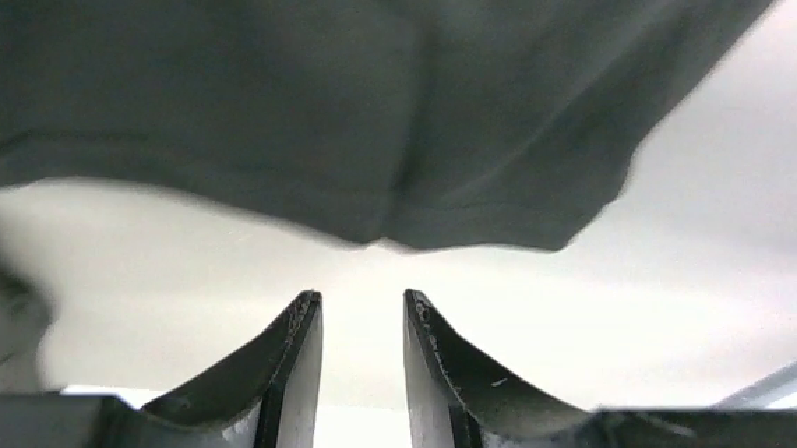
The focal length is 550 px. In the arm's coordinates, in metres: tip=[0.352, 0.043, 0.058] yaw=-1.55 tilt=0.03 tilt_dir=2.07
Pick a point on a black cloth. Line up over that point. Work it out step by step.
Black cloth: pixel (423, 73)
Spot straight below the gripper: (364, 226)
Offset right in the image ≈ 0.016 m
Offset up in the image ≈ 0.045 m
Image right, in the arm's axes = (cos(yaw), sin(yaw)) = (cos(-1.55), sin(-1.55)) = (0.021, -1.000)
Image up, in the arm's axes = (-sin(yaw), cos(yaw)) = (1.000, 0.021)
Move = offset right × image right + offset up × image up = 0.016 × (0.021, -1.000) + 0.045 × (1.000, 0.021) = (0.045, -0.015) m
Goal = tip + move = (0.352, 0.043) + (0.045, -0.015) = (0.397, 0.028) m
Length of the move = √(0.045² + (-0.015)²) = 0.047 m
Lined up to begin with (within 0.02 m)? 0.047 ≥ 0.02, so no
